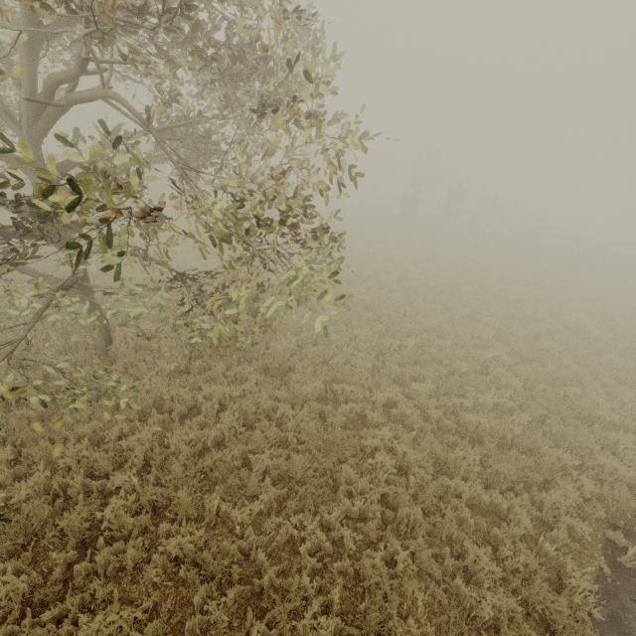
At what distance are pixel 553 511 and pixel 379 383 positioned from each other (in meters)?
4.33

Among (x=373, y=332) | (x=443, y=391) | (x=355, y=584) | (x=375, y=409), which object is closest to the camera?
(x=355, y=584)

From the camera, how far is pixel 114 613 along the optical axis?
3.91 m

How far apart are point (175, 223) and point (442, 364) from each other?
17592 mm

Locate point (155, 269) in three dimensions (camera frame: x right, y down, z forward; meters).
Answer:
(-6.83, -2.02, 13.36)

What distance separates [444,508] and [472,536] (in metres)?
0.58

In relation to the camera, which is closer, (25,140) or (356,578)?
(356,578)

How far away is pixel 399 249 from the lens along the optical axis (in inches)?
773

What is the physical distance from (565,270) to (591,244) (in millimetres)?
13192

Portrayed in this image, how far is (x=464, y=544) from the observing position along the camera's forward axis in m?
4.98

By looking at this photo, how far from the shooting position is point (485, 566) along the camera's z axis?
15.5ft

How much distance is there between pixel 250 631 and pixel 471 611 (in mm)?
3136

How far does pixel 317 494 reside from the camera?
552 cm

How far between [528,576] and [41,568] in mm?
7078

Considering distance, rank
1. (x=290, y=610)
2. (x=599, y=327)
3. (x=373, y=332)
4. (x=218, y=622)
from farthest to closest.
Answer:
(x=599, y=327) → (x=373, y=332) → (x=290, y=610) → (x=218, y=622)

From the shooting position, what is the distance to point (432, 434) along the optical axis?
6973mm

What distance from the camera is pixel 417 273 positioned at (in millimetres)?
15922

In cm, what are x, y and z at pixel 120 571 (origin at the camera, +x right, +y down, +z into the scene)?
(-283, 364, 455)

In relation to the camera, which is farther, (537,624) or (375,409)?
(375,409)

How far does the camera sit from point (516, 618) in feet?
15.2

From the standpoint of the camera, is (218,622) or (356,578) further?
(356,578)
